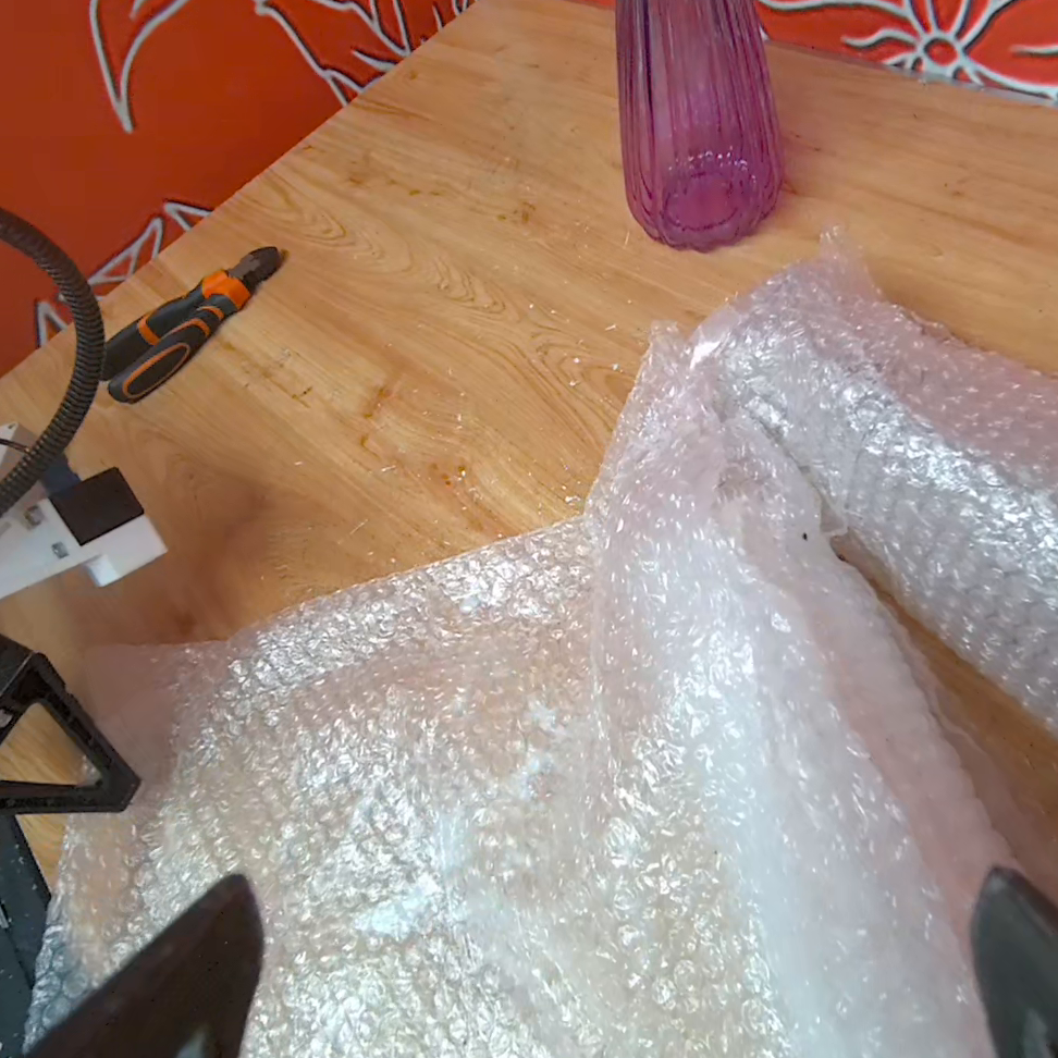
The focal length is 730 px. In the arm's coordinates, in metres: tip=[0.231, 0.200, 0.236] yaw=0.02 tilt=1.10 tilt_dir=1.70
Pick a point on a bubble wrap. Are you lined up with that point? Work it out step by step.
Bubble wrap: pixel (573, 779)
Where the gripper would land if lowered straight down: (744, 1011)
Offset right in the image ≈ -0.069 m
Offset up in the image ≈ 0.081 m
Image right, in the arm's axes = (cos(yaw), sin(yaw)) = (cos(0.02), sin(0.02)) = (1.000, 0.020)
Image up, in the arm's axes = (-sin(yaw), cos(yaw)) = (-0.020, 1.000)
Move = offset right × image right + offset up × image up = -0.069 × (1.000, 0.020) + 0.081 × (-0.020, 1.000) = (-0.071, 0.080) m
Goal = tip + move = (0.231, 0.200) + (-0.071, 0.080) = (0.160, 0.280) m
Length of the move = √((-0.071)² + 0.080²) = 0.107 m
Lined up (within 0.02 m)? 0.107 ≥ 0.02, so no
